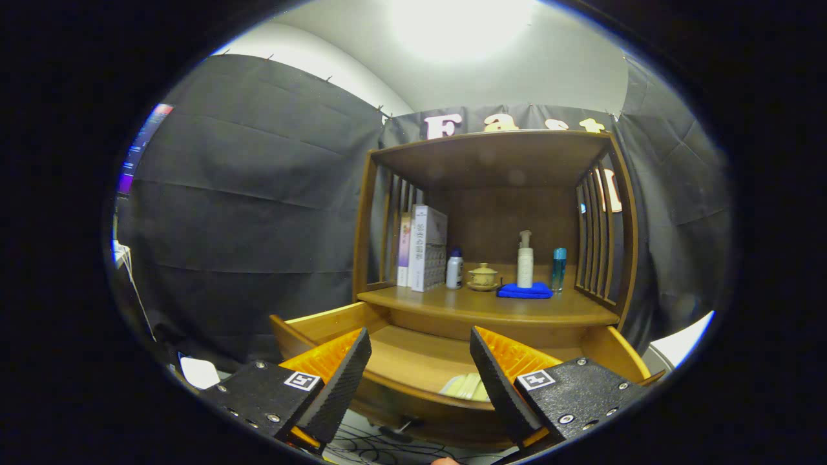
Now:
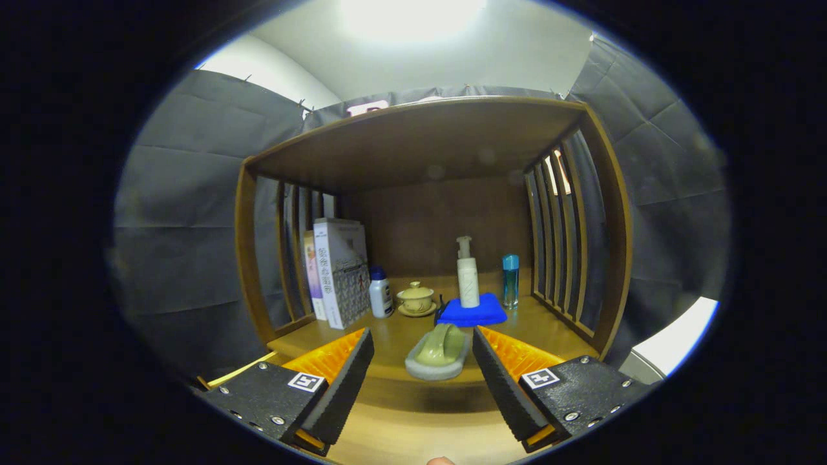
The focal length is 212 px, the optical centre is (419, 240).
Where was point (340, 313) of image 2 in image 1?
[423, 278]
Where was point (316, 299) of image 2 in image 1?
[402, 268]
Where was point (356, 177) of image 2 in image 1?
[448, 177]
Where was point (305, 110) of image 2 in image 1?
[383, 115]
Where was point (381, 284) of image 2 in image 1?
[457, 260]
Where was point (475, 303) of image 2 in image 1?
[529, 285]
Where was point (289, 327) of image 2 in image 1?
[377, 285]
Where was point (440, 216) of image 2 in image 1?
[509, 215]
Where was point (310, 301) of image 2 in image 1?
[396, 268]
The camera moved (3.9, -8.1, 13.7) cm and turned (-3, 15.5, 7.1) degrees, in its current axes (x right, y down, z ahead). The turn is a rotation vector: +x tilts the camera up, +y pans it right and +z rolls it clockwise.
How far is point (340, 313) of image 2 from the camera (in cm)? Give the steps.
In image 1: (423, 278)
Lens distortion: too large to triangulate
Estimated depth ≈ 37.3 cm
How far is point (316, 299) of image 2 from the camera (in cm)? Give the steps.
In image 1: (402, 268)
Lens distortion: too large to triangulate
Estimated depth ≈ 41.6 cm
